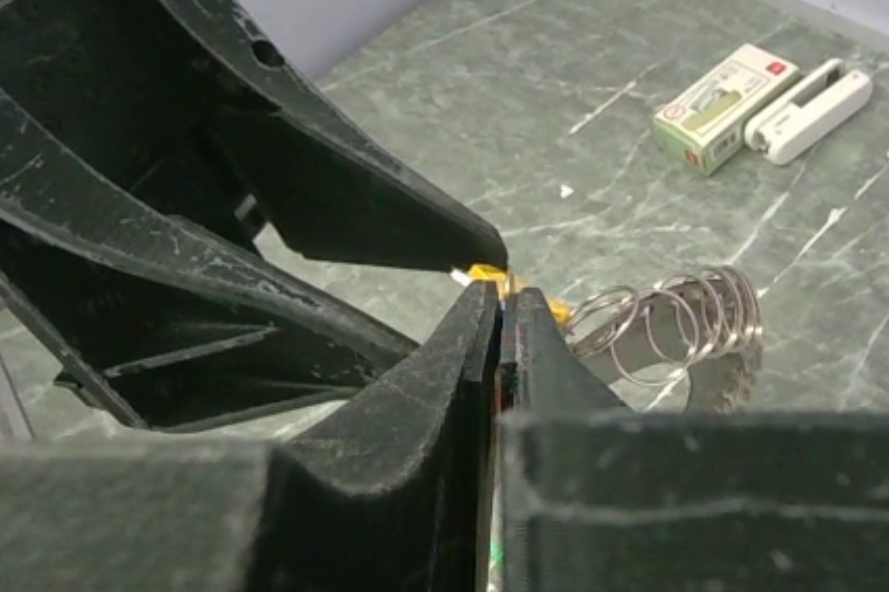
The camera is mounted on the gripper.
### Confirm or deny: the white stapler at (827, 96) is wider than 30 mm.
Yep

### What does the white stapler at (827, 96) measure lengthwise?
around 103 mm

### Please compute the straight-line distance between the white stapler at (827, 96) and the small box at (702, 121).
I'd say 99 mm.

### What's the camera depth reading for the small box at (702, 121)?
Close to 633 mm.

